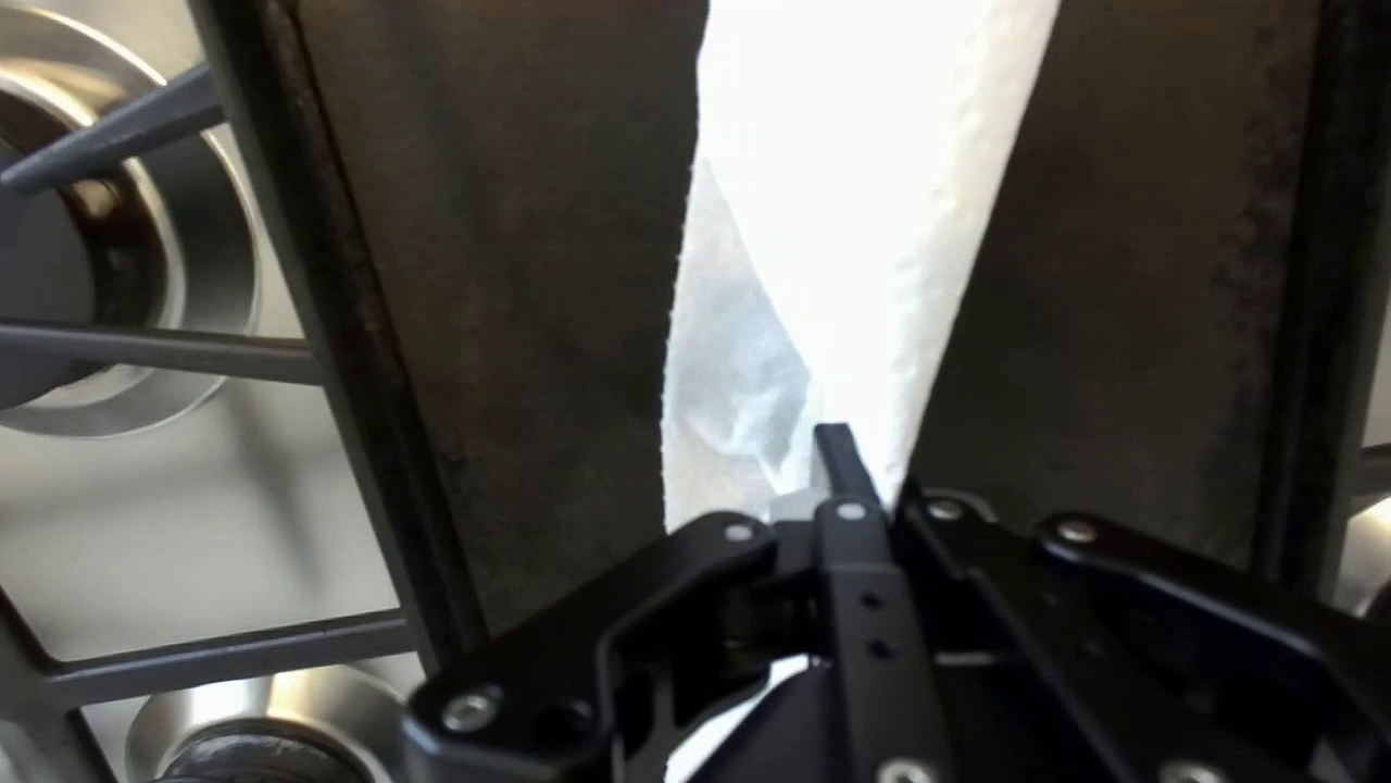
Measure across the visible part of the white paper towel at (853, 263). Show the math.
True size ≈ 5.4 cm
Opposite edges: (683, 245), (967, 275)
Apparent size = √((967 − 683)² + (275 − 245)²) = 286 px
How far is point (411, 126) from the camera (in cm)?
15.2
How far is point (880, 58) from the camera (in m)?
0.131
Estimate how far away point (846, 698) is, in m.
0.079
